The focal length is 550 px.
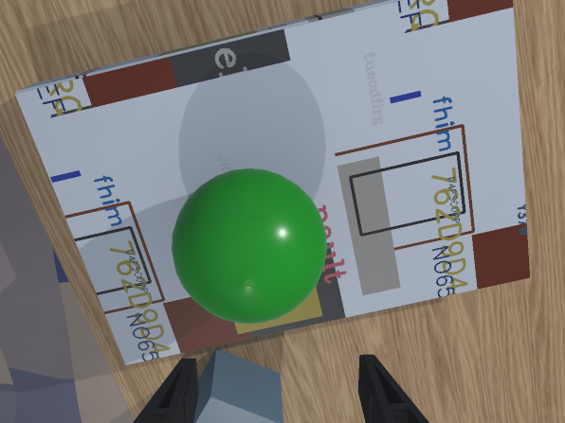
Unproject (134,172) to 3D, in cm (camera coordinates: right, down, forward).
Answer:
(-6.5, -1.7, 23.8)

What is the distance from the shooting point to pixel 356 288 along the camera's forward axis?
10.41 inches

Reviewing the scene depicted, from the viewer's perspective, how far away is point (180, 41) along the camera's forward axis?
0.800 feet

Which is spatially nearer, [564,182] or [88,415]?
[564,182]

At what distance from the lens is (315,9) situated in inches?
9.51

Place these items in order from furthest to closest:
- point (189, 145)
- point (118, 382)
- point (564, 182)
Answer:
point (118, 382), point (564, 182), point (189, 145)

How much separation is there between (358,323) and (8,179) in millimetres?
196

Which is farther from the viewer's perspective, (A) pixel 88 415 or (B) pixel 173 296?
(A) pixel 88 415

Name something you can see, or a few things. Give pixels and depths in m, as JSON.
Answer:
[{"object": "book", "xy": [319, 118], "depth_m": 0.233}, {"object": "ball", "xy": [248, 245], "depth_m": 0.189}, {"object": "cube", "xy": [237, 400], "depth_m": 0.274}]

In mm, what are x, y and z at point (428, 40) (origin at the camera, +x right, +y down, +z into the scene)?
(60, -70, 223)

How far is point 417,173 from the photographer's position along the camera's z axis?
9.62 inches

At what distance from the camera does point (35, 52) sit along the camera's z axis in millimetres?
243

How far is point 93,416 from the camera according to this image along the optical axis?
0.319m

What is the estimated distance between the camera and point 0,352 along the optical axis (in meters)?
0.300

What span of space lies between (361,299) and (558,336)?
5.12 inches

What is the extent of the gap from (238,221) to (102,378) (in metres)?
0.174

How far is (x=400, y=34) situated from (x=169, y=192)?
0.119 metres

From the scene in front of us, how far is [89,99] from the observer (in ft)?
0.742
